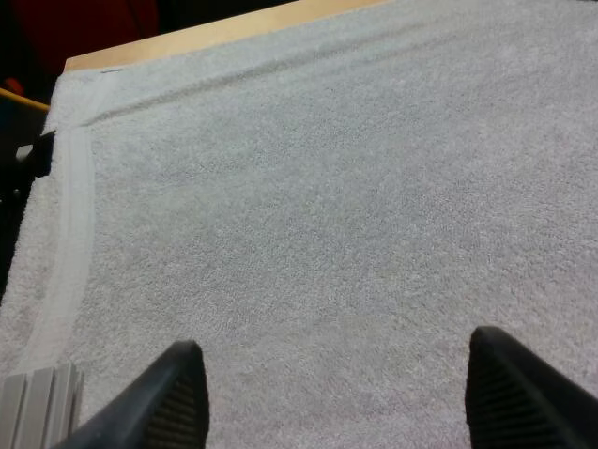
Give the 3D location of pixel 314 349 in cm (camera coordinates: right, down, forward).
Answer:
(1.0, 8.0, 36.2)

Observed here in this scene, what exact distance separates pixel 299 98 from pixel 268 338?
0.263 m

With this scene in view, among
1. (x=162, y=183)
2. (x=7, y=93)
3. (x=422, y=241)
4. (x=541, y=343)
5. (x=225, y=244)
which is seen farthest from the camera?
(x=7, y=93)

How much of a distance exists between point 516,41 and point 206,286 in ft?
1.211

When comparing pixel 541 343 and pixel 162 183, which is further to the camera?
pixel 162 183

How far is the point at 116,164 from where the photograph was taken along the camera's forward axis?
21.07 inches

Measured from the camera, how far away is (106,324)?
1.342 feet

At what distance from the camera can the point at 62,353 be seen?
0.399m

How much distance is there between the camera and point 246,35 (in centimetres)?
64.8

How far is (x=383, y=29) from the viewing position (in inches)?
23.56

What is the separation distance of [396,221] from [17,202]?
386mm

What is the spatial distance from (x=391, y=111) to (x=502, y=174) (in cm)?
12.3

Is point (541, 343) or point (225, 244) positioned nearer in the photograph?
point (541, 343)

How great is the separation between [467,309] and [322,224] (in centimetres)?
12.7

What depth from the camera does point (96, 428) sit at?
0.076 meters

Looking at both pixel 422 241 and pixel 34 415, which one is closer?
pixel 34 415

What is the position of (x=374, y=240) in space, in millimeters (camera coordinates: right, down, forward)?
(55, 12, 414)

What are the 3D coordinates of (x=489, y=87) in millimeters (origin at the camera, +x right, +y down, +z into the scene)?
(167, -120, 503)

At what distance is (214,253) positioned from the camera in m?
0.436

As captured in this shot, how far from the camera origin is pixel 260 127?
1.742 ft

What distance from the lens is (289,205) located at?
0.455m

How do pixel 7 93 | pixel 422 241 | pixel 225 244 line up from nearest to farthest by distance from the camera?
pixel 422 241 → pixel 225 244 → pixel 7 93

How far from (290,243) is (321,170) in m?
0.081
